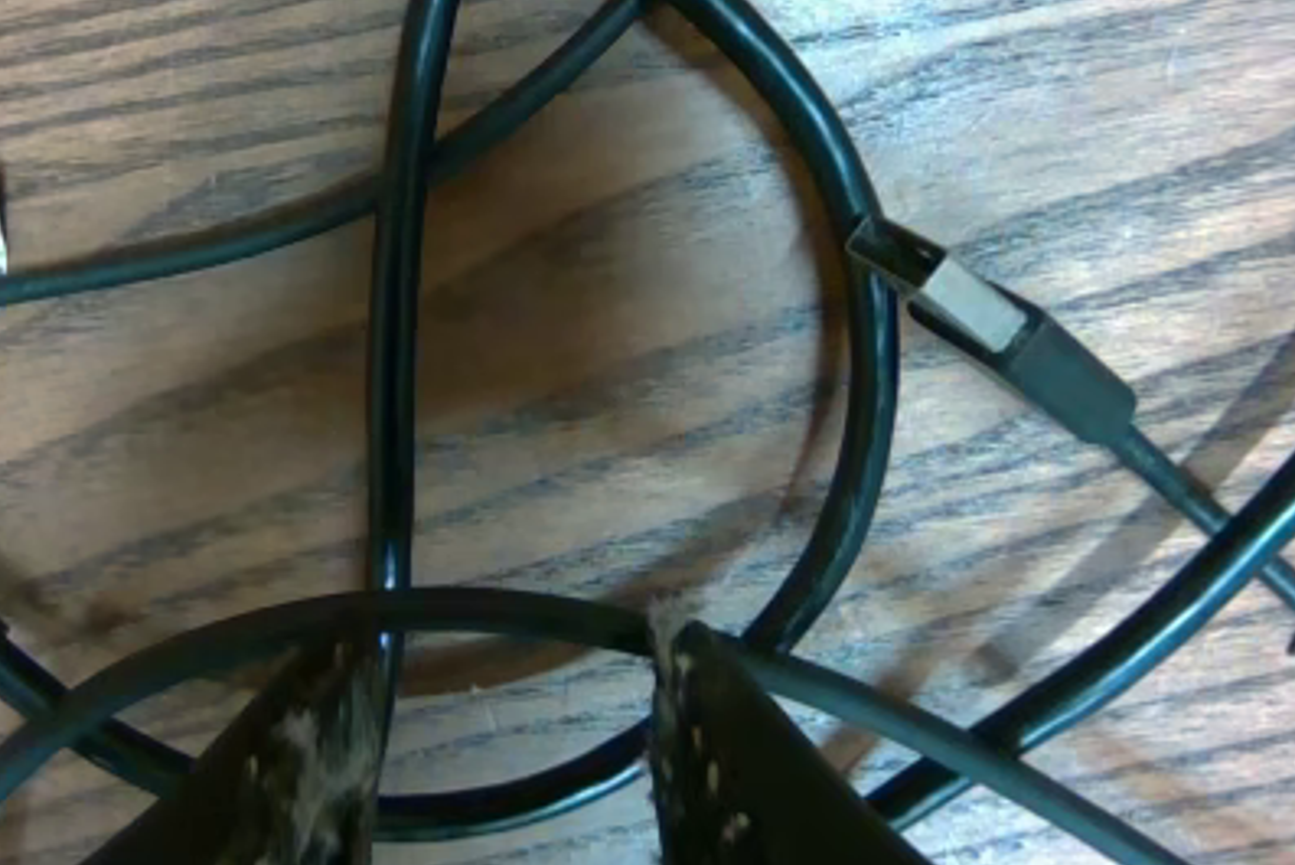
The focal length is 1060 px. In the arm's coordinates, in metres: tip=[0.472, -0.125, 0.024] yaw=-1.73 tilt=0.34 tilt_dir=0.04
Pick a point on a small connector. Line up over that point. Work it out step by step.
Small connector: pixel (967, 308)
Spot straight below the gripper: (533, 588)
Error right in the image ≈ 0.039 m
Error up in the image ≈ 0.032 m
Image right, in the arm's axes = (cos(yaw), sin(yaw)) = (cos(-1.73), sin(-1.73)) = (-0.159, -0.987)
Image up, in the arm's axes = (-sin(yaw), cos(yaw)) = (0.987, -0.159)
Move = error right × image right + error up × image up = 0.039 × (-0.159, -0.987) + 0.032 × (0.987, -0.159) = (0.025, -0.044) m
New position = tip + move = (0.472, -0.125) + (0.025, -0.044) = (0.497, -0.169) m
Length of the move = √(0.025² + (-0.044)²) = 0.051 m
Already lined up (within 0.02 m)? 0.051 ≥ 0.02, so no
